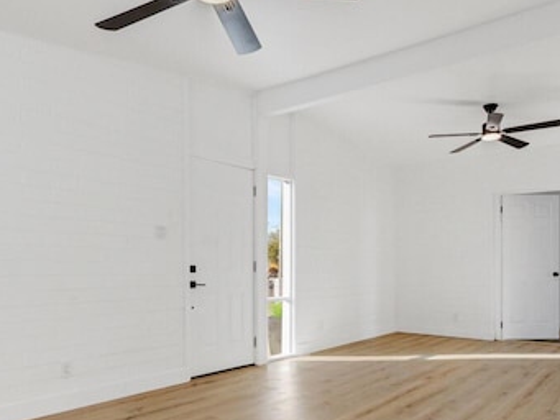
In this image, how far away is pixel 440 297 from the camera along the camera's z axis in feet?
26.1

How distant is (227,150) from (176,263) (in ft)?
4.46

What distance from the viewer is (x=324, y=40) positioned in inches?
165

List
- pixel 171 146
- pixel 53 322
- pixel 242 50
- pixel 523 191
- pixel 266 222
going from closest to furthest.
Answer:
pixel 242 50
pixel 53 322
pixel 171 146
pixel 266 222
pixel 523 191

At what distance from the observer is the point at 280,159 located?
6165 mm

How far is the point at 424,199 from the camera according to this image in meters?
8.27

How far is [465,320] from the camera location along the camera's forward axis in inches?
303

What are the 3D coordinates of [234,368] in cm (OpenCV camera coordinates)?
(-49, 169, 531)

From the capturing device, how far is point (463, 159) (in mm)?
7869

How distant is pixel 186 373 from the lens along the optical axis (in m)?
4.74

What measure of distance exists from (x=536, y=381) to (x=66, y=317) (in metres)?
4.28

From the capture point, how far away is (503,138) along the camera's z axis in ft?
18.9

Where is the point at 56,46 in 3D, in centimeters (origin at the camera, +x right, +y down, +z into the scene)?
(-176, -128, 413)

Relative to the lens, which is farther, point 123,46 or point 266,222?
point 266,222

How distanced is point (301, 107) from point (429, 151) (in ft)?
9.91

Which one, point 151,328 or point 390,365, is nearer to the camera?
point 151,328

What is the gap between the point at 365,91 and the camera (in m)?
4.68

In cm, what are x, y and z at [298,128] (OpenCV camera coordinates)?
(22, -99, 647)

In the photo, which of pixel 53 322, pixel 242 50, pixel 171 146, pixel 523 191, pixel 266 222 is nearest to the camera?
pixel 242 50

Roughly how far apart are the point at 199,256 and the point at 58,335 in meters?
1.57

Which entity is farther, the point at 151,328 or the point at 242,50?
the point at 151,328

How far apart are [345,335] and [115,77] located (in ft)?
14.7

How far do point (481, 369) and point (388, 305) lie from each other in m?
2.87
